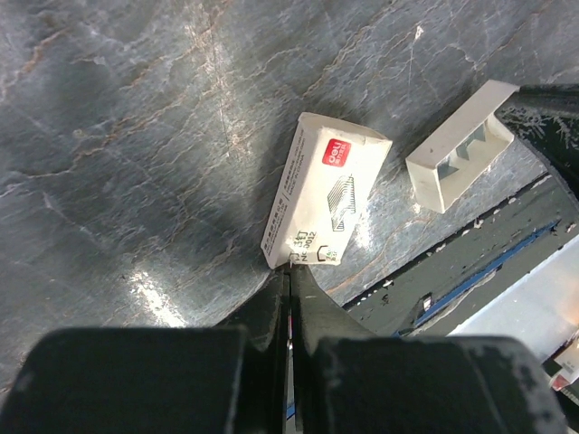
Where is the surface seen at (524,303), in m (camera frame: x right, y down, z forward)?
(0.241, 0.090, 0.369)

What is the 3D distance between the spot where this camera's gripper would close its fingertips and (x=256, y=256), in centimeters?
1.6

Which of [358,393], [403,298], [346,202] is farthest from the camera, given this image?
[403,298]

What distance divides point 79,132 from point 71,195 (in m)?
0.018

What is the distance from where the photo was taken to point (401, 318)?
23.7cm

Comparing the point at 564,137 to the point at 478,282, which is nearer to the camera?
the point at 564,137

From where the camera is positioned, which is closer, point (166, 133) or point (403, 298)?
point (166, 133)

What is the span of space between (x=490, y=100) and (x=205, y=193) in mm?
120

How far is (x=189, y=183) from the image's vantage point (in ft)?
0.361

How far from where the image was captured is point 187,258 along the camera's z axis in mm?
124

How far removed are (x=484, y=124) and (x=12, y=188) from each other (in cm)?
17.6

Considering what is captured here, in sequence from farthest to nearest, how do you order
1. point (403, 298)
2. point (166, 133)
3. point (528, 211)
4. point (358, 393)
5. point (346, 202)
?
point (528, 211) > point (403, 298) > point (346, 202) > point (166, 133) > point (358, 393)

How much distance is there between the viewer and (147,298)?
124 mm

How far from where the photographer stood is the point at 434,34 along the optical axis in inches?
5.08

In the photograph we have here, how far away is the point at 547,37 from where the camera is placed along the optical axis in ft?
0.540

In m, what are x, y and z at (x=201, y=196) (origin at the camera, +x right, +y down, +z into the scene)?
(-0.030, -0.007, 0.115)

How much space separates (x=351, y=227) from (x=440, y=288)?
14.4 centimetres

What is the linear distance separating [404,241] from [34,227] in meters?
0.163

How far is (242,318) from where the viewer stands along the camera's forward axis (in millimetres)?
85

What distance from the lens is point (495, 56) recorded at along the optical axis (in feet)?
0.500

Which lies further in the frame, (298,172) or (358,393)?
(298,172)

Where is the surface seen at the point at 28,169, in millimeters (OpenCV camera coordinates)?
(-65, -12, 86)

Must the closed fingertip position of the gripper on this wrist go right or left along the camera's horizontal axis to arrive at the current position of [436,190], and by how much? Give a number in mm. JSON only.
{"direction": "right", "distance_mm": 61}

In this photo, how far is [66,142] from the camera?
87mm

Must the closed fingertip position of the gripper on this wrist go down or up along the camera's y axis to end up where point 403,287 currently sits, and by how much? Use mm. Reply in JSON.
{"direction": "down", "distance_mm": 23}

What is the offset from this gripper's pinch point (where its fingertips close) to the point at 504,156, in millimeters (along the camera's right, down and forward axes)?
(121, -54, 51)

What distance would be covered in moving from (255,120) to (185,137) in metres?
0.022
